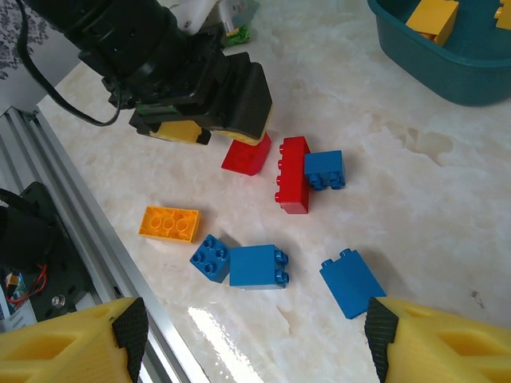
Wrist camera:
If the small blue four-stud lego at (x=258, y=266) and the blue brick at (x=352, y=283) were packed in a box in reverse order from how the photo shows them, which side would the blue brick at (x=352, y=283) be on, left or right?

left

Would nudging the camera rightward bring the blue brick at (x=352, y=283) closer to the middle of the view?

yes

